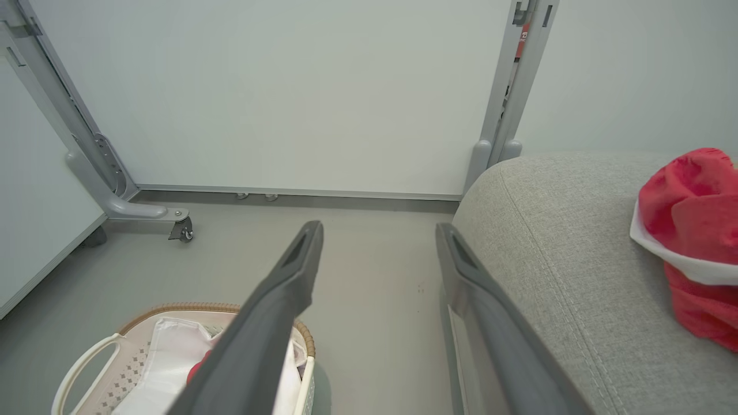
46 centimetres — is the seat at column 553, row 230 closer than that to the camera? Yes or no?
Yes

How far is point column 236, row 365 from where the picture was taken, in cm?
Around 6.0 centimetres

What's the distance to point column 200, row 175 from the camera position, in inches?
Around 30.4 inches

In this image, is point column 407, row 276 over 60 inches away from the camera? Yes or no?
No

